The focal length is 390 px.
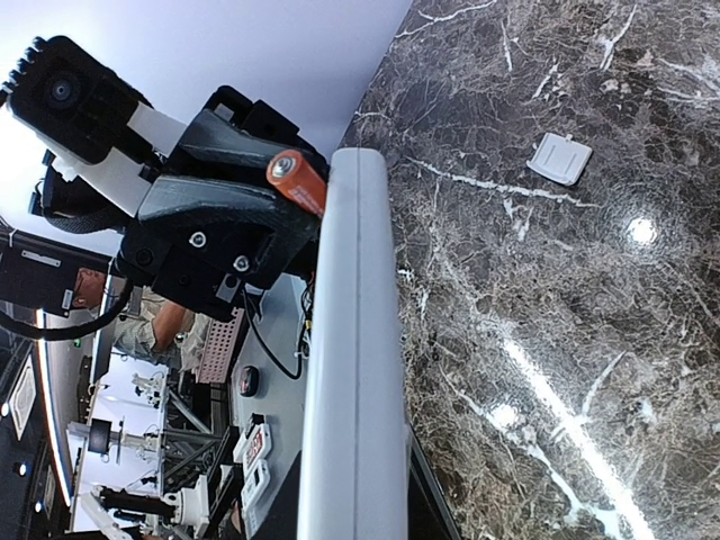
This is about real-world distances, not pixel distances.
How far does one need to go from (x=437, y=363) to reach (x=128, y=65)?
0.687 m

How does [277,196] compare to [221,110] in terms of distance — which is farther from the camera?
[221,110]

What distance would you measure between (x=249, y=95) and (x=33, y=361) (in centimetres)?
559.8

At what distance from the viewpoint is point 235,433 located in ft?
2.573

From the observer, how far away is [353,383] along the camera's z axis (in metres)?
0.061

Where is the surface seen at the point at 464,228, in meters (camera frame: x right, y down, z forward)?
(0.104, -0.038, 0.339)

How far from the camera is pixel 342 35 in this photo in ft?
1.995

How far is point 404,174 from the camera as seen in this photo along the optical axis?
45.8 centimetres

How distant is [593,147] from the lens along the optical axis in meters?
0.229

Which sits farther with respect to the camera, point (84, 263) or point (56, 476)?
point (56, 476)

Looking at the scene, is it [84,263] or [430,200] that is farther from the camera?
[84,263]

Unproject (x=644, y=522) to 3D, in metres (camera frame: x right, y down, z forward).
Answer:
(0.159, 0.136, 0.134)

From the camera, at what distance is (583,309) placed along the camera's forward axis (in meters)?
0.215

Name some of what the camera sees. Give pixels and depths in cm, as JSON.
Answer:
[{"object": "small white rectangular plate", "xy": [559, 158], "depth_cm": 25.5}, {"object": "remote", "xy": [349, 371], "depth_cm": 6.3}, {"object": "battery", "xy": [295, 178], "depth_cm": 9.3}]

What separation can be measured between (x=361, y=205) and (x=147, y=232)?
0.336ft

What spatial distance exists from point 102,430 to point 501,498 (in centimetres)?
364.6

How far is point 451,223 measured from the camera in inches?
14.10

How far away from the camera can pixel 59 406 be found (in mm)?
3863
